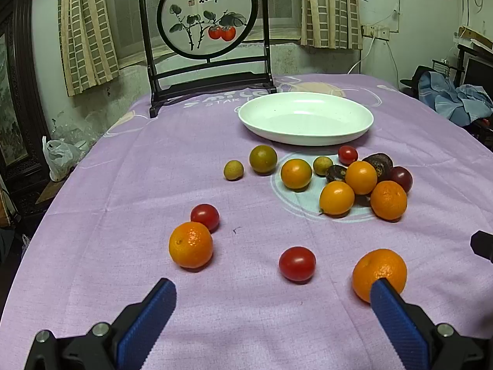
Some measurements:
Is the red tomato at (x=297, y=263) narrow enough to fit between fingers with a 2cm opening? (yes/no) no
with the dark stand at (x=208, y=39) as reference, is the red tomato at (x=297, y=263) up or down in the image down
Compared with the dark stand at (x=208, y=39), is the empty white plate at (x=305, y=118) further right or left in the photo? right
